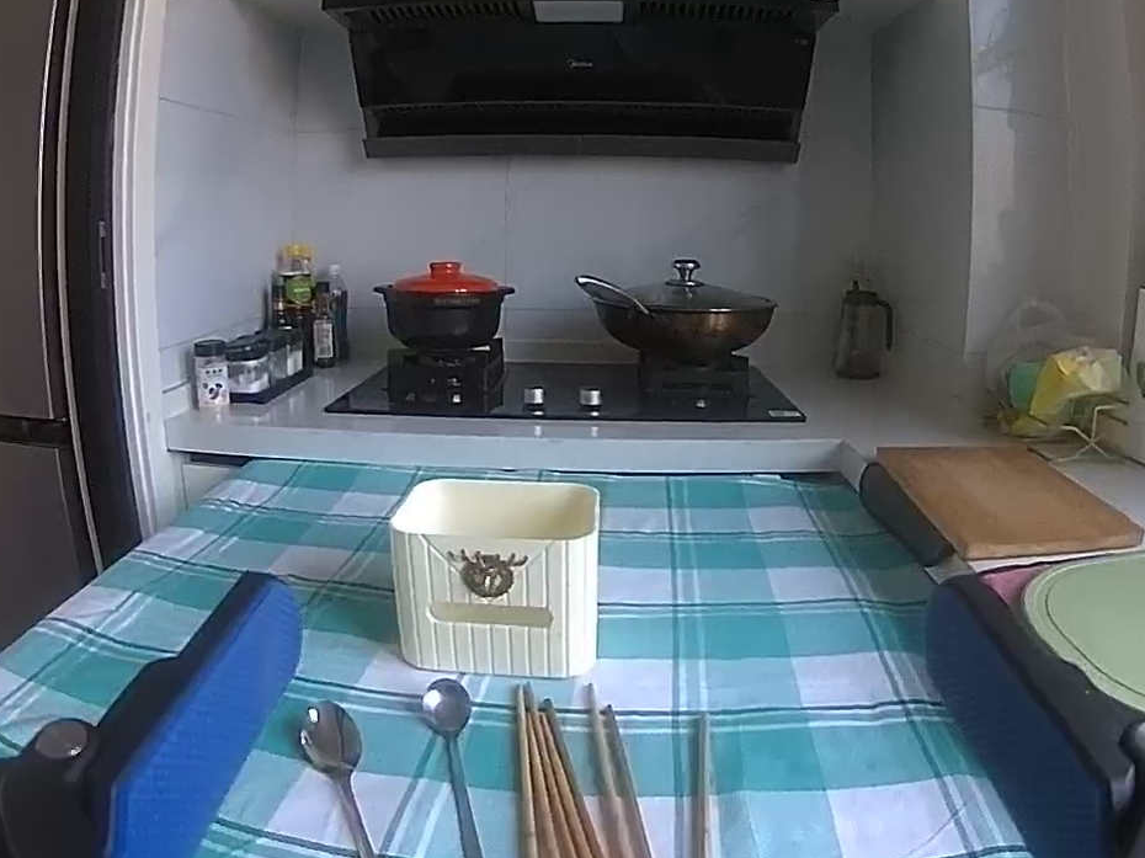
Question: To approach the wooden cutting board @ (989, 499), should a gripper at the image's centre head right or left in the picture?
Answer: right

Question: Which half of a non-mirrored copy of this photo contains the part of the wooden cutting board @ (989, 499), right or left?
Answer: right

